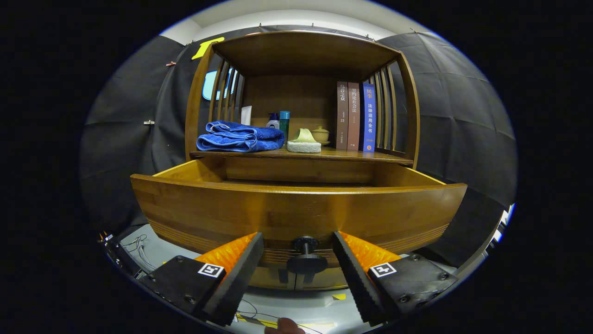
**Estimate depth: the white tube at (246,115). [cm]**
50.0 cm

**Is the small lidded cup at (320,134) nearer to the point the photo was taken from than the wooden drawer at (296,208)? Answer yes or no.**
no

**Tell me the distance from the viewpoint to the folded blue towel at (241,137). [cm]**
29.0 cm

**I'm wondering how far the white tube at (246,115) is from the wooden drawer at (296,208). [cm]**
50.6 cm

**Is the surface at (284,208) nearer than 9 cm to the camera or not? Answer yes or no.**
no

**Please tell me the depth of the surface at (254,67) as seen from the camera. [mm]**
424 mm

